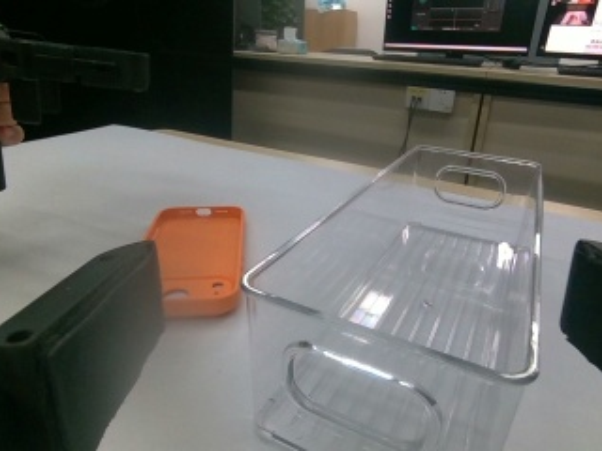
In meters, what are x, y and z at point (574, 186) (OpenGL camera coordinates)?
(0.927, 0.131, -1.323)

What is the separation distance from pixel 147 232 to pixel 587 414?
319mm

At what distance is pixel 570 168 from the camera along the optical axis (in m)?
1.305

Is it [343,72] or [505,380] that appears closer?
[505,380]

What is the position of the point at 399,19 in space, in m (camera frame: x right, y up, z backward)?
(0.428, 0.891, -1.735)

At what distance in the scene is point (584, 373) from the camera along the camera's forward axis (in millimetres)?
206

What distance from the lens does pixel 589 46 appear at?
4.570ft

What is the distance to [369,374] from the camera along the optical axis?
0.131 meters

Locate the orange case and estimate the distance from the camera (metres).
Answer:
[194, 254], 0.313 metres

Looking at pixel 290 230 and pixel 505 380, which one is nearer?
pixel 505 380

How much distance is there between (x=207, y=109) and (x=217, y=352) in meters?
1.387

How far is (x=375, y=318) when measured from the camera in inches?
9.70

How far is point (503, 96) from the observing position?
1.317m

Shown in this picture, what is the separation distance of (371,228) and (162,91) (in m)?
1.465

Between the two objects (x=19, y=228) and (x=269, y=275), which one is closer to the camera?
(x=269, y=275)

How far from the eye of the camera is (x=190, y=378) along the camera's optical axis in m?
0.205

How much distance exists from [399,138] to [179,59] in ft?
2.749

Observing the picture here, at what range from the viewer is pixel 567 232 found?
14.19 inches
